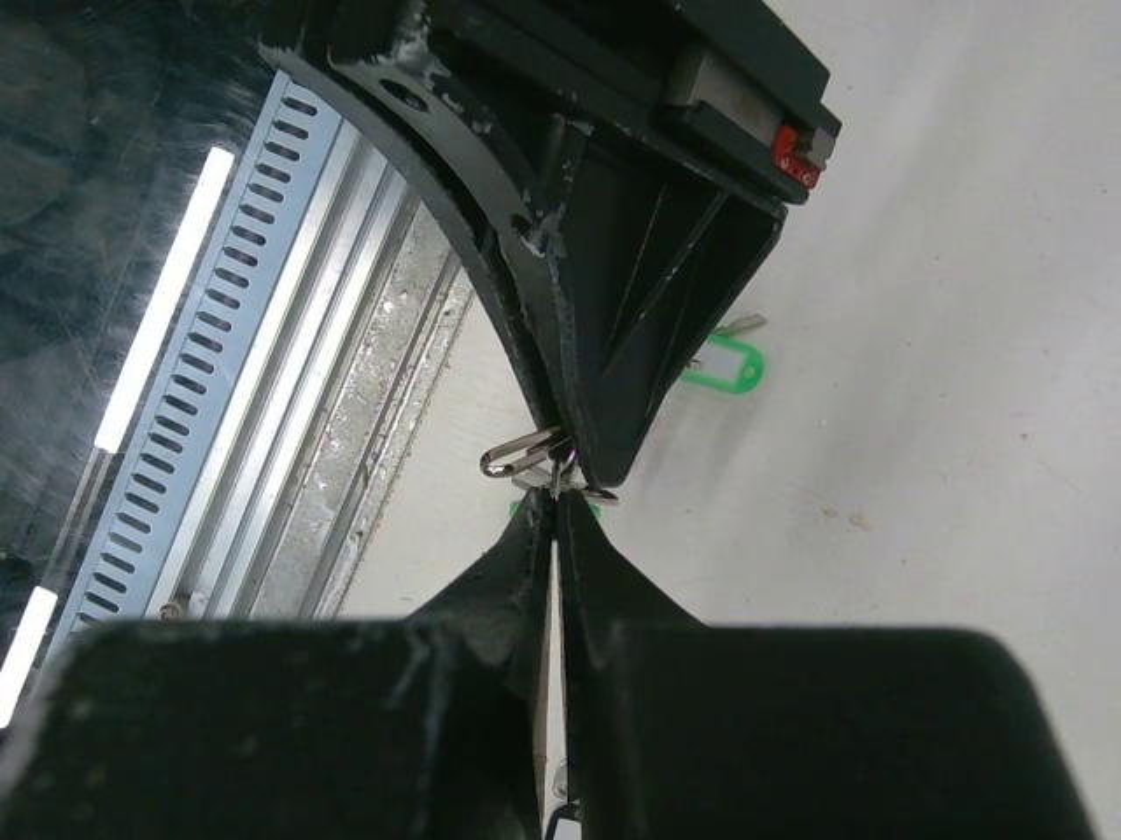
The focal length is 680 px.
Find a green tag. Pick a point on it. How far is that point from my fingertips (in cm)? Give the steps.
Where the fingertips would meet: pixel (556, 505), depth ≈ 14.9 cm
Green tag: pixel (729, 366), depth ≈ 30.9 cm
Ahead = object depth - fingertip depth = 30.9 - 14.9 = 16.0 cm
Right of the fingertips ≈ 7.7 cm
Down from the fingertips ≈ -4.4 cm
Straight-line distance = √(ahead² + right² + down²) = √(16.0² + 7.7² + (-4.4)²) = 18.3 cm
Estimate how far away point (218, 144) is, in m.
0.320
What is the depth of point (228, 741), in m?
0.031
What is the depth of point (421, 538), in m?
0.321
